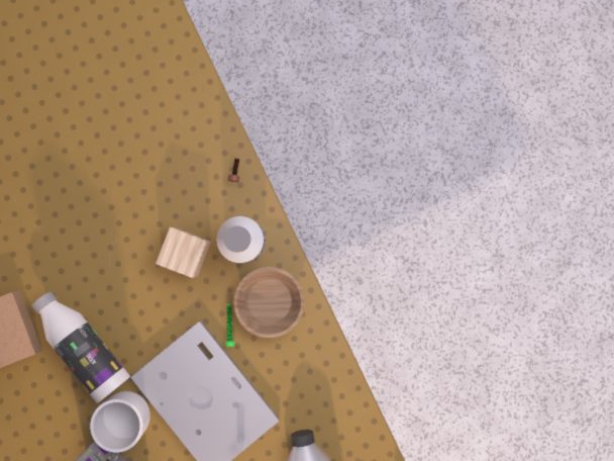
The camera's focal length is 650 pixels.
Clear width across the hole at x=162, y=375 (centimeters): 1.1 centimetres
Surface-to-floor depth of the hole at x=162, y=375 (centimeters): 0.7 centimetres
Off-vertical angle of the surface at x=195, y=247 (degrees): 90°
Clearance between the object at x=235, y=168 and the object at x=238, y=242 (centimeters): 5.2 centimetres
